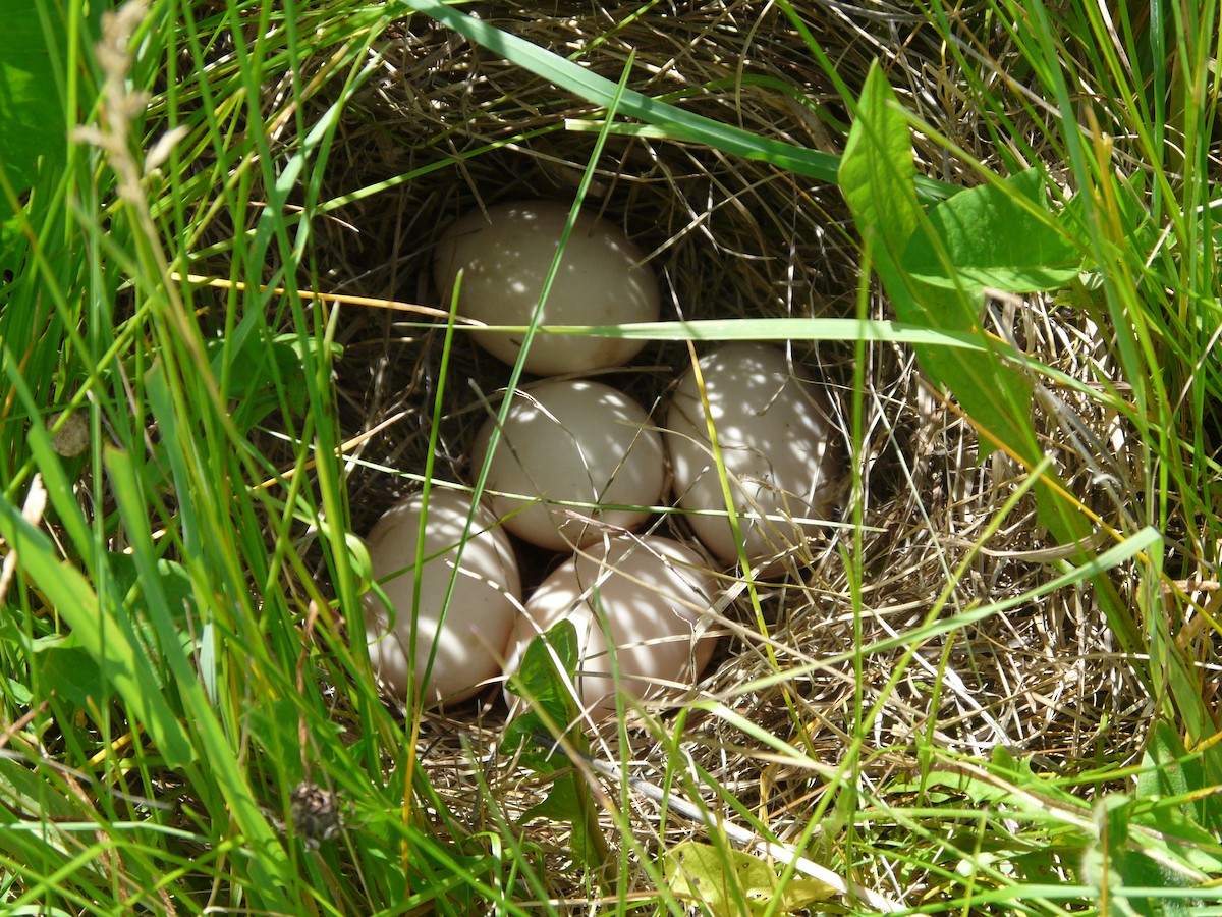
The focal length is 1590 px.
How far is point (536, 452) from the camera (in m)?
0.40
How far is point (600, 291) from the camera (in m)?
0.41
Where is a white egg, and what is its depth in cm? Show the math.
Position in the image: (523, 271)
Edges: (438, 245), (653, 320)
Apparent size = √((653 - 438)² + (320 - 245)²) = 228 px
Actual size ≈ 5.9 cm
Distance from the camera = focal length × actual size / apparent size = 1590 × 5.9 / 228 = 41.1 cm
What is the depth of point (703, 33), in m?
0.38
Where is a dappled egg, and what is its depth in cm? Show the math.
Position in the image: (753, 450)
Edges: (738, 342), (768, 560)
Apparent size = √((768 - 738)² + (560 - 342)²) = 220 px
Actual size ≈ 5.5 cm
Distance from the camera = focal length × actual size / apparent size = 1590 × 5.5 / 220 = 39.8 cm
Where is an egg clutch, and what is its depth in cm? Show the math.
Position in the image: (592, 479)
Edges: (507, 699), (654, 277)
Apparent size = √((654 - 507)² + (699 - 277)²) = 447 px
Actual size ≈ 11.1 cm
Distance from the camera = focal length × actual size / apparent size = 1590 × 11.1 / 447 = 39.5 cm
